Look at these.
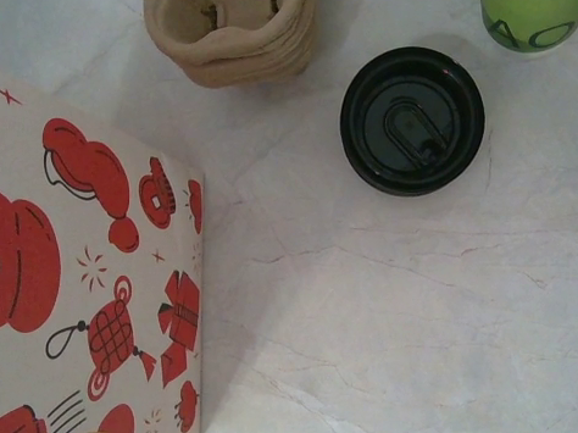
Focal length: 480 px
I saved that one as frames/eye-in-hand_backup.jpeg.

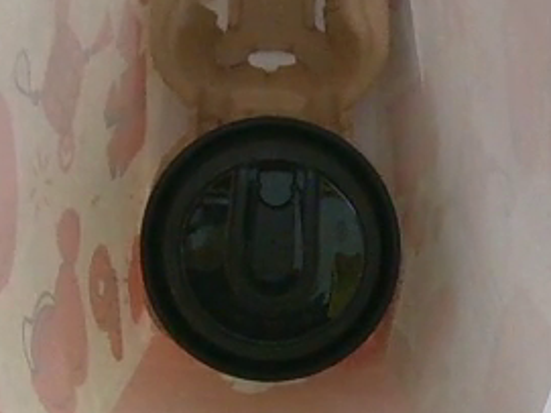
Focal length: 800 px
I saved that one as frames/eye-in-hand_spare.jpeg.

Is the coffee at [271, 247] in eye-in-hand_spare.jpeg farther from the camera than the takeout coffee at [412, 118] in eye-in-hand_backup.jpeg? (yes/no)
no
